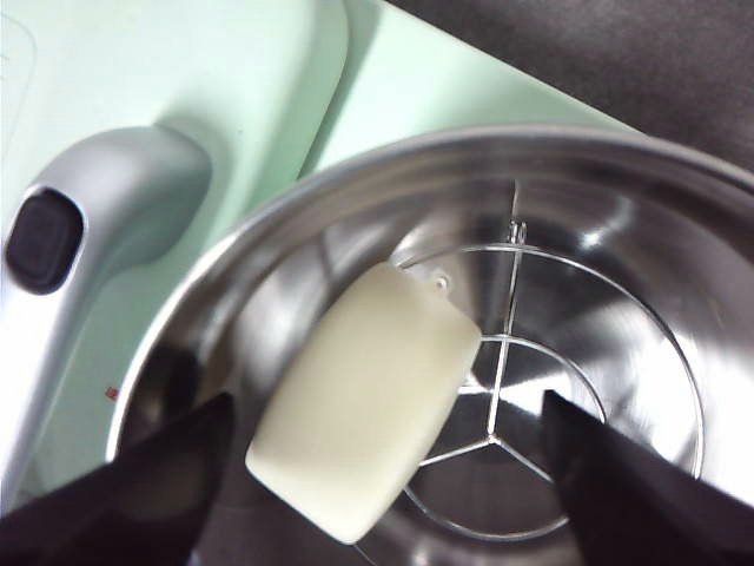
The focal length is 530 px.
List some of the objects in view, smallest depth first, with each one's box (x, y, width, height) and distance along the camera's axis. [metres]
cream rectangular block: [246, 263, 235, 281]; 0.107 m
silver curved handle: [0, 126, 211, 389]; 0.111 m
mint green plastic appliance: [1, 0, 626, 499]; 0.124 m
stainless steel bowl: [108, 126, 646, 440]; 0.144 m

